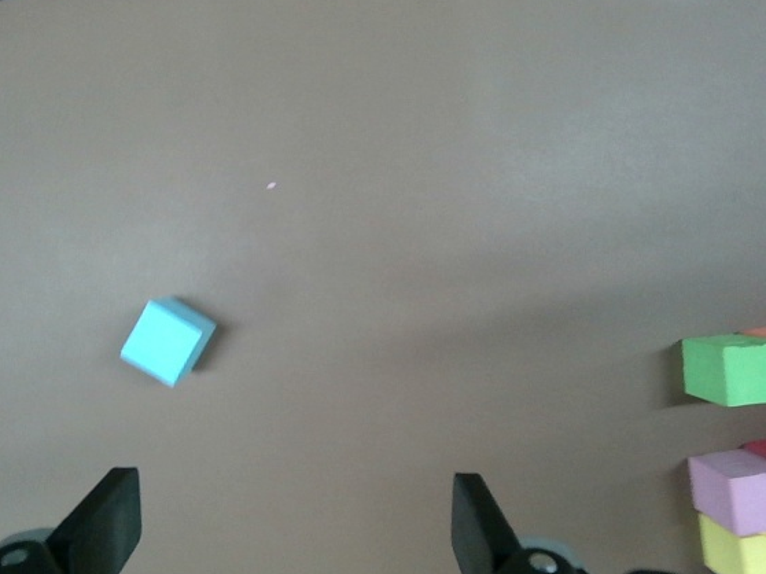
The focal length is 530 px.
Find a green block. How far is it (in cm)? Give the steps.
Position in the image: (725, 367)
Edge pixels: (724, 335), (724, 405)
Size in pixels = 405 - 335 = 70 px
True size: about 7.1 cm
Distance = focal length * true size / size in pixels = 530 * 7.1 / 70 = 53.8 cm
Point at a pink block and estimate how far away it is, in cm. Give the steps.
Position in the image: (728, 478)
Edge pixels: (727, 451), (727, 527)
Size in pixels = 527 - 451 = 76 px
True size: about 7.9 cm
Distance = focal length * true size / size in pixels = 530 * 7.9 / 76 = 55.1 cm
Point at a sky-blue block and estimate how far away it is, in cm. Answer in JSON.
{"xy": [169, 337], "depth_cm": 50.2}
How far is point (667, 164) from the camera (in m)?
0.554
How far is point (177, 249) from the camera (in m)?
0.557
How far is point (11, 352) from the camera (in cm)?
56.3
